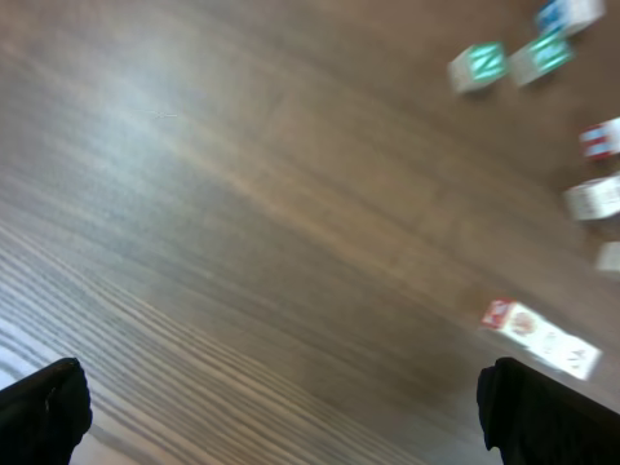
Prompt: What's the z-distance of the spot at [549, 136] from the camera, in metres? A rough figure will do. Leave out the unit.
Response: 0.40

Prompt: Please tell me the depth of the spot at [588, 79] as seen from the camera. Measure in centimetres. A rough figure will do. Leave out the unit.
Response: 41

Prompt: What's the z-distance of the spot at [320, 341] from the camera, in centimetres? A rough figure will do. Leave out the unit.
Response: 37

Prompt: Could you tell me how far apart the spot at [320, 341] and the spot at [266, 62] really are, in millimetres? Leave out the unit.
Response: 253

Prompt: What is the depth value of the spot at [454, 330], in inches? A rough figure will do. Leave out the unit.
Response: 15

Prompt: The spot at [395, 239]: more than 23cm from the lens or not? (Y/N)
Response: Y.

